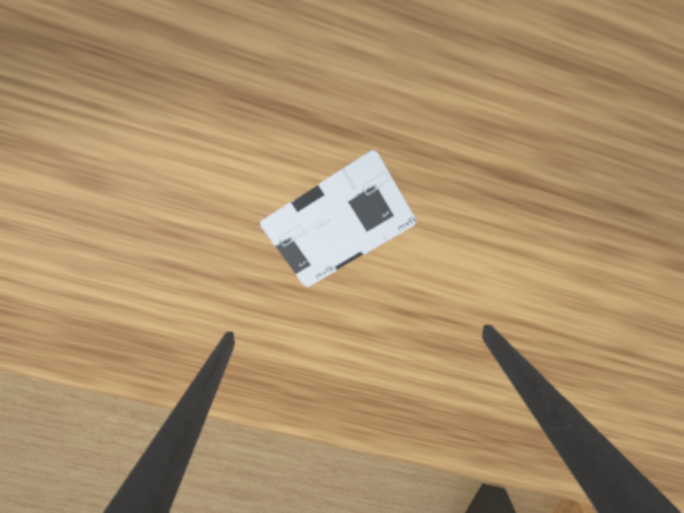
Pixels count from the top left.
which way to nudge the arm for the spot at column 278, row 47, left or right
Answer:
Left.
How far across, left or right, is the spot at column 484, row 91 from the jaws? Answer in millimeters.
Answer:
78 mm right.
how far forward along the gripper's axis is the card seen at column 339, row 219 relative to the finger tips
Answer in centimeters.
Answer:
11.0 cm.
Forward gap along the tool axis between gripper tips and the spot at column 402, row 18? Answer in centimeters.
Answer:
11.1 cm.
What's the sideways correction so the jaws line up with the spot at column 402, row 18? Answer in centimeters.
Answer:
3.0 cm right.
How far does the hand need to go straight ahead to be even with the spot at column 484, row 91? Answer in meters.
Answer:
0.109 m.
